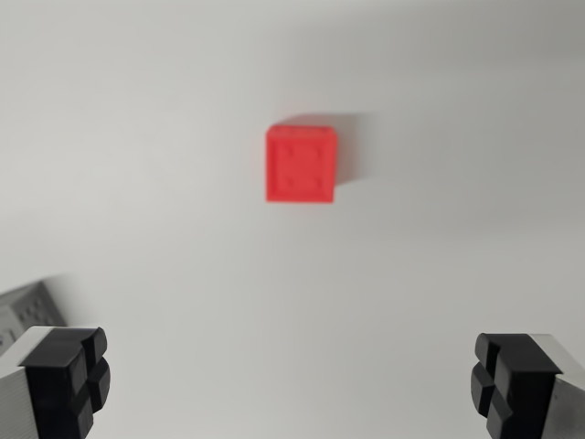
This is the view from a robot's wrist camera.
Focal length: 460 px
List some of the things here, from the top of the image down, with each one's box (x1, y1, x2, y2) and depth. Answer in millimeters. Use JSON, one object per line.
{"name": "red toy brick", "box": [267, 125, 337, 203], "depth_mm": 356}
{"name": "gray plastic block", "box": [0, 282, 66, 355], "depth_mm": 405}

